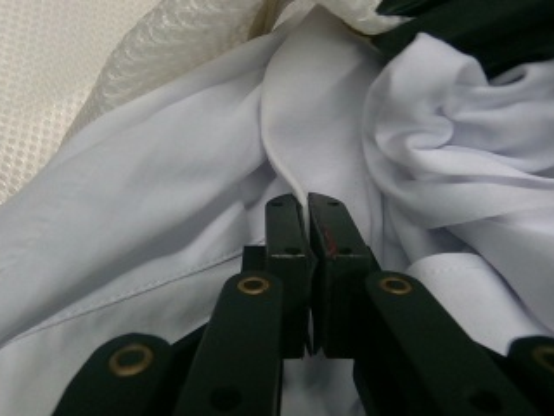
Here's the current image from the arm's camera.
Q: How much distance separates the camera from pixel <28, 108>? [cm]
A: around 15.8 cm
Q: Tell me the distance between pixel <28, 108> and pixel <238, 390>. [cm]
A: around 16.3 cm
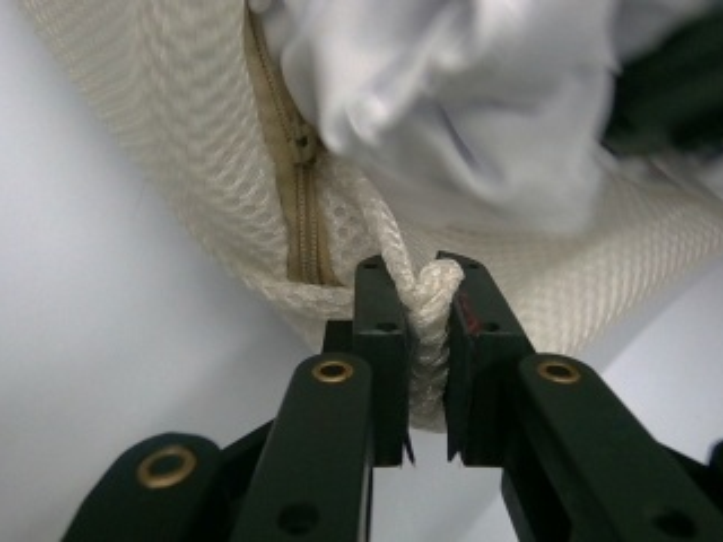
Q: How much distance separates the camera from pixel <297, 217>? [cm]
A: around 11.8 cm
Q: Tell me the distance between pixel <297, 217> and pixel <514, 396>. [cm]
A: around 6.9 cm
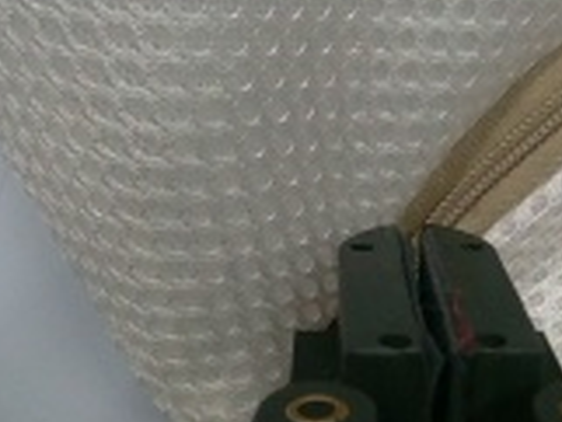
Q: How much distance separates the camera from pixel <26, 277>? [cm]
A: around 12.4 cm
Q: Tell me the distance between pixel <354, 287> and pixel <539, 315>. [cm]
A: around 3.2 cm
